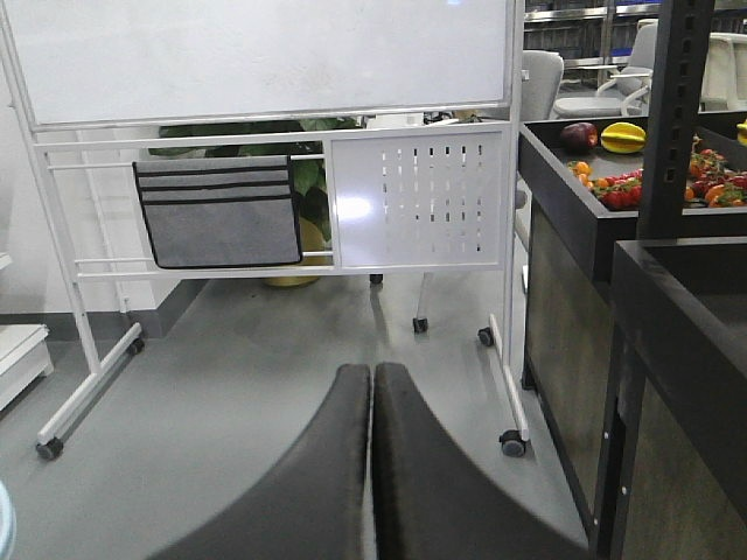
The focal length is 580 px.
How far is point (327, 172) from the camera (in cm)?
143.2
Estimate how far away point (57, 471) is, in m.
1.473
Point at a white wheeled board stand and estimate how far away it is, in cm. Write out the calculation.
Location: (432, 187)
Edge pixels: (50, 229), (512, 229)
Size in pixels = 512 − 50 = 462 px
Physical size ≈ 120.7 cm
Distance from the camera = focal length × physical size / size in pixels = 580 × 120.7 / 462 = 151.5 cm
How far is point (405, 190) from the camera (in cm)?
144.2
